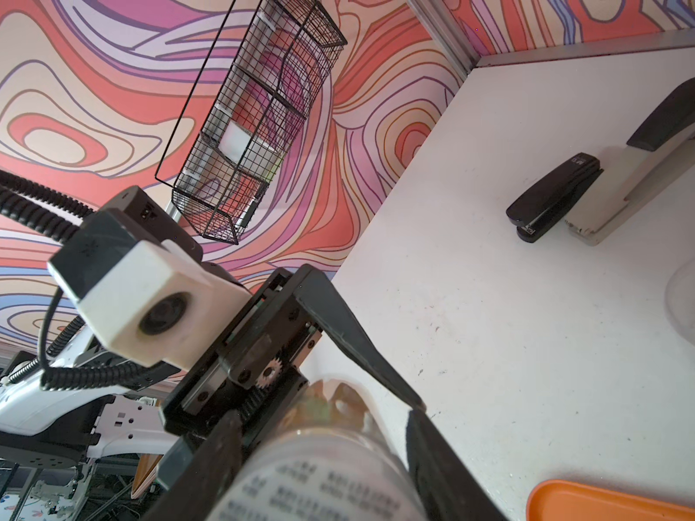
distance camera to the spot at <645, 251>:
12.2 inches
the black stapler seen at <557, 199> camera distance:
14.2 inches
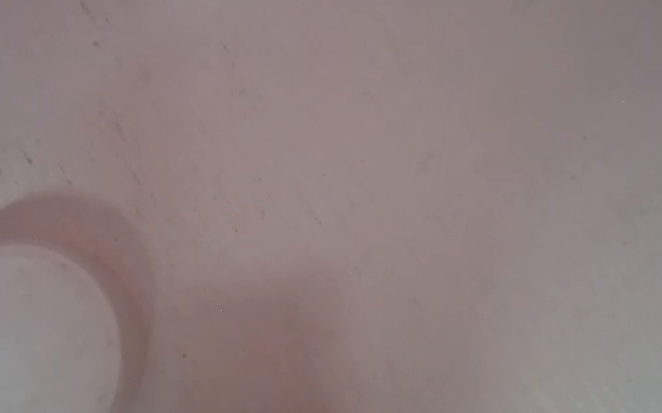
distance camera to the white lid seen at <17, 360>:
3.6 inches
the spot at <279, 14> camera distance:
4.8 inches
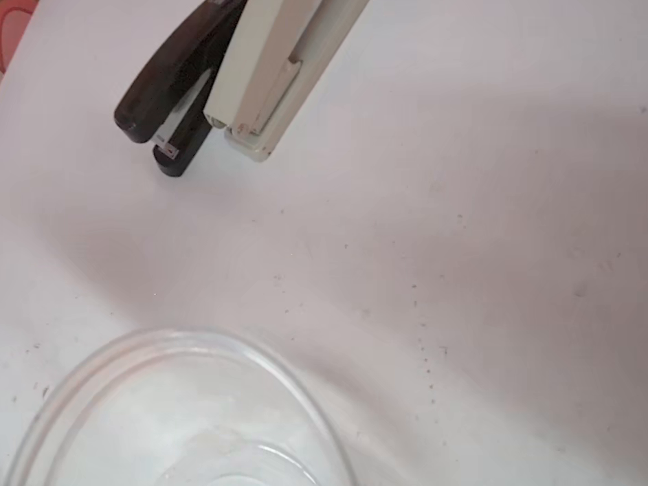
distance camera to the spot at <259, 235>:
9.6 inches
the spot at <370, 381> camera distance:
7.9 inches
